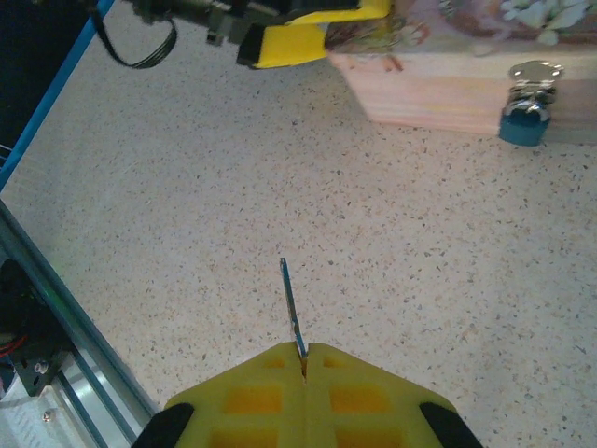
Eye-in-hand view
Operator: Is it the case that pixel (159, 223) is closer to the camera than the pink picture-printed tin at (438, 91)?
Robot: no
